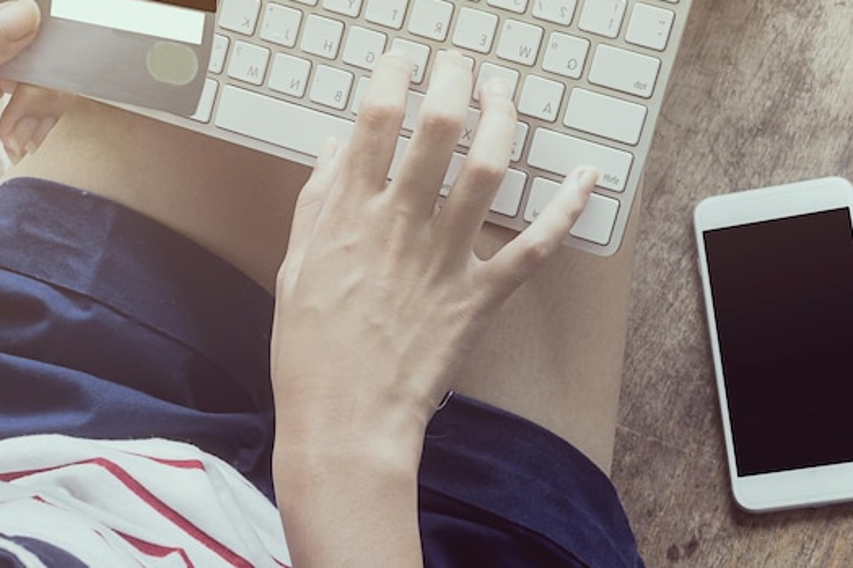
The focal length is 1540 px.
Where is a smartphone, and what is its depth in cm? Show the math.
Pixel: (798, 347)
Endpoints: (772, 187), (821, 503)
Span in the image = √((821 - 772)² + (503 - 187)²) = 320 px
Real span ≈ 13.6 cm
Distance from the camera = focal length × real span / span in the image = 1540 × 13.6 / 320 = 65.5 cm
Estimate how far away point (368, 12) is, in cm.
58.9
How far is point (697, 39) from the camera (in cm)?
66.4
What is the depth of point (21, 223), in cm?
63.7
